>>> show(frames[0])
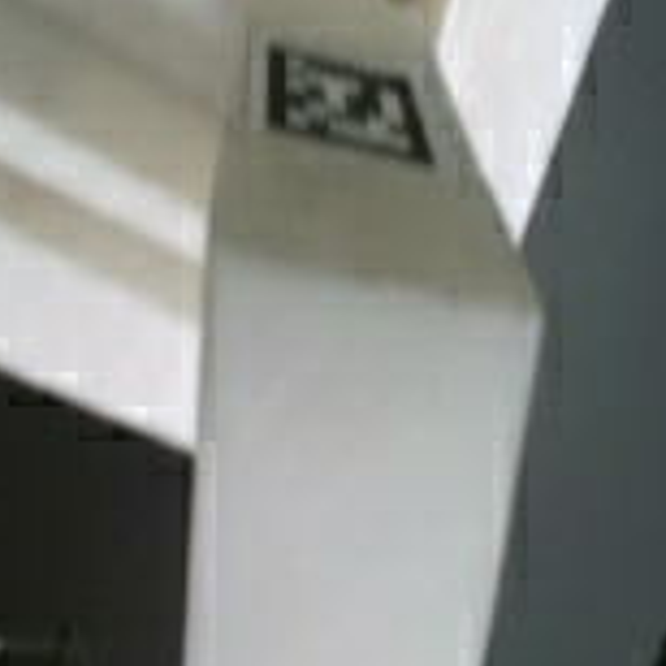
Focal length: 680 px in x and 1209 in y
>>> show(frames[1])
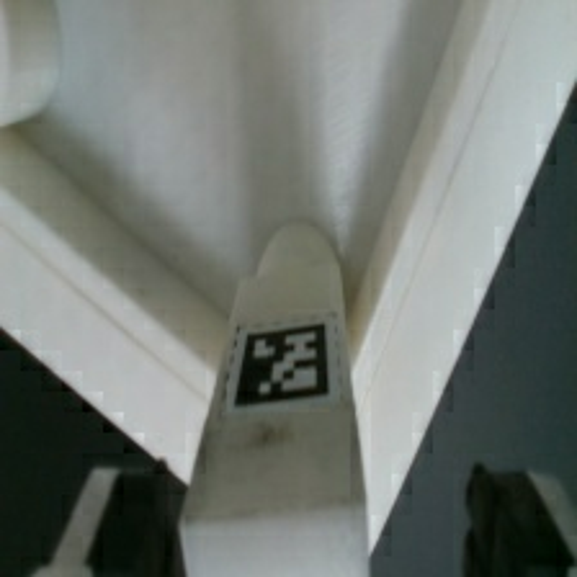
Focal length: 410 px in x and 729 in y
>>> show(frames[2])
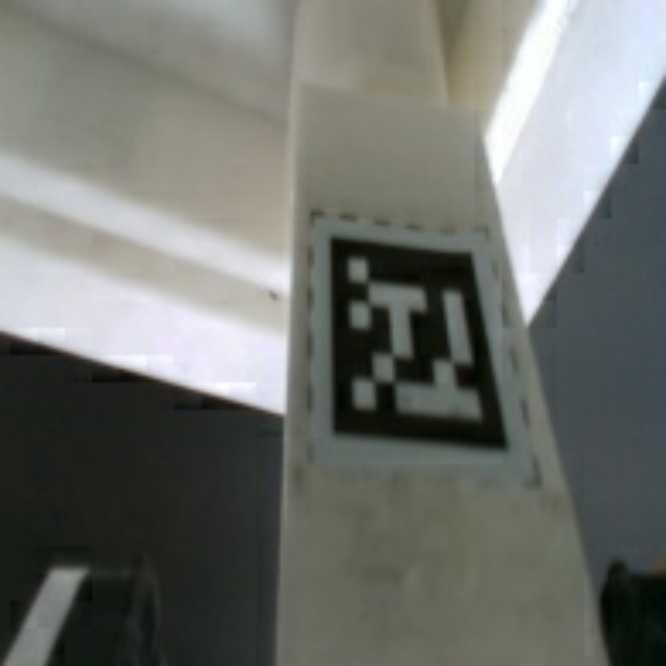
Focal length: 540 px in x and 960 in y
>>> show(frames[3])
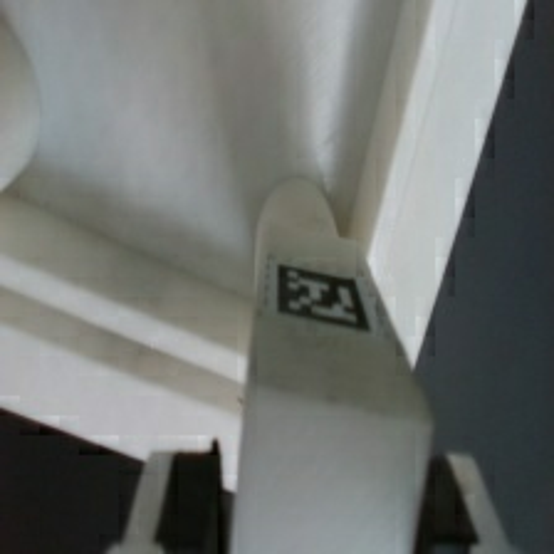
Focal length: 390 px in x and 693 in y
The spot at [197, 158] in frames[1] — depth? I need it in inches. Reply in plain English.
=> Roughly 5.9 in.
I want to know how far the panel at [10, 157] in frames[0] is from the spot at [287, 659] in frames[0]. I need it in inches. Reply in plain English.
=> Somewhere around 3.6 in.
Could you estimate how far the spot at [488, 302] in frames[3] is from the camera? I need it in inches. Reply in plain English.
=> The spot at [488, 302] in frames[3] sits about 6.9 in away.
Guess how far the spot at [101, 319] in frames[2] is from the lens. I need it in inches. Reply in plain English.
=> Roughly 5.0 in from the viewpoint.
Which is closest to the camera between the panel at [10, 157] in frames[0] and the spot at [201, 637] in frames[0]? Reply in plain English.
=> Looks like the spot at [201, 637] in frames[0].
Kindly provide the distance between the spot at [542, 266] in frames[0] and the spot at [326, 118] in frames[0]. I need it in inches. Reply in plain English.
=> The distance is about 4.4 in.
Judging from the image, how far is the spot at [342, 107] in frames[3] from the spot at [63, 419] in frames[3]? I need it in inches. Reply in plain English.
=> Roughly 4.8 in.
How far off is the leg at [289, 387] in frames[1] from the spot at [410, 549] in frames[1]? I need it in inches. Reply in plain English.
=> Somewhere around 4.6 in.
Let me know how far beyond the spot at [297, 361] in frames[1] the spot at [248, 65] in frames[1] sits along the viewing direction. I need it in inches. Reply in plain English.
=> Roughly 1.9 in.
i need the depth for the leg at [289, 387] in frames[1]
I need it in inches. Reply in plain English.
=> Depth: 3.4 in.
